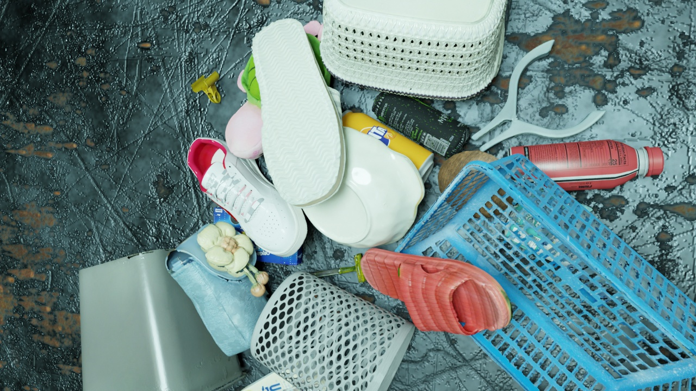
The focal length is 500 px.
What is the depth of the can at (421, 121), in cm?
69.5
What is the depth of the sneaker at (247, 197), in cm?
72.2
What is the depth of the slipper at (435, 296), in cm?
64.1
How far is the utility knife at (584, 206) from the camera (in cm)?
63.3
